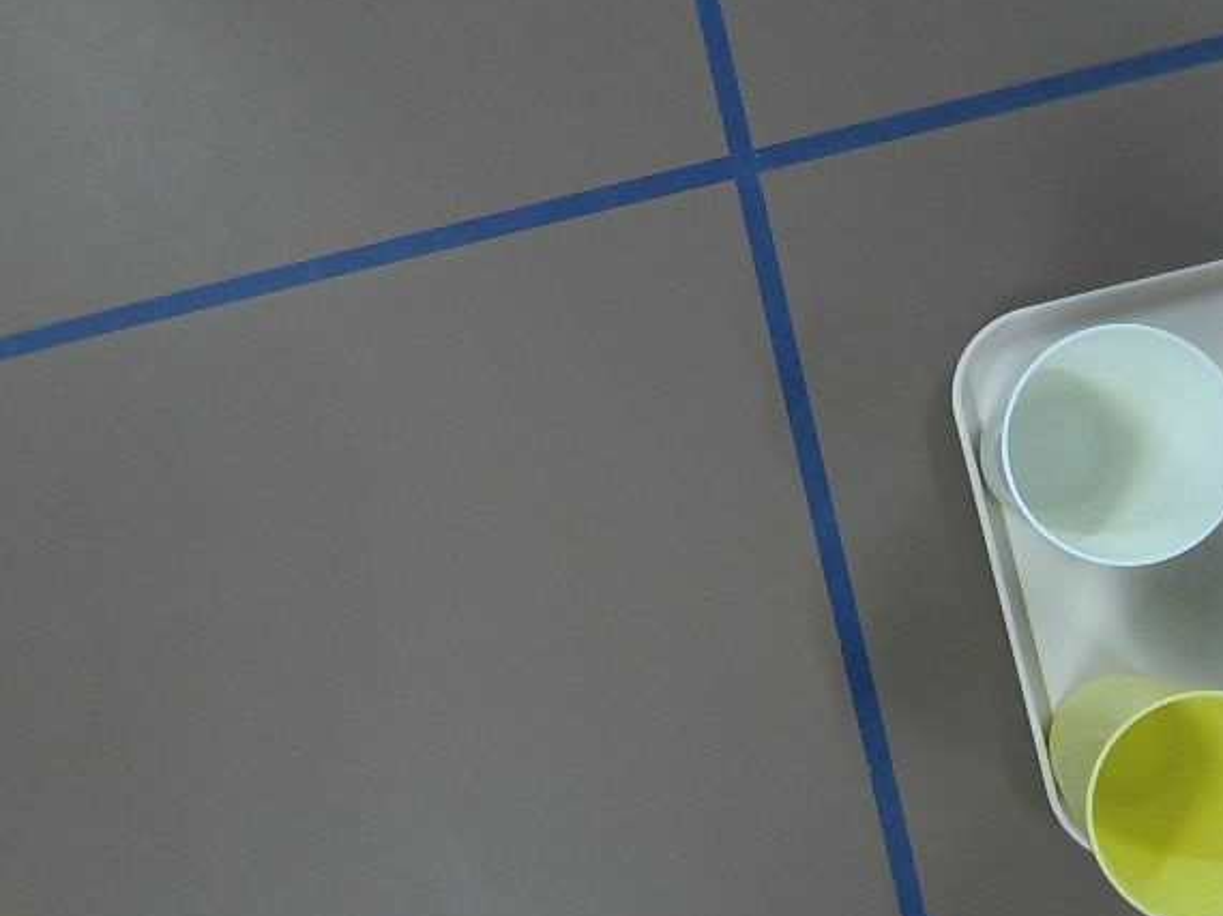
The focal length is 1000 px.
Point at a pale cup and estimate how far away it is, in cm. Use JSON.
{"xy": [1125, 442], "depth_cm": 39.6}
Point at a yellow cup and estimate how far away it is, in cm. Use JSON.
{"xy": [1211, 807], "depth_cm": 36.2}
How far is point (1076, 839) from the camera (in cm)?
39.7
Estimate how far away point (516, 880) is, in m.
0.41
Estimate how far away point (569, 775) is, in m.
0.41
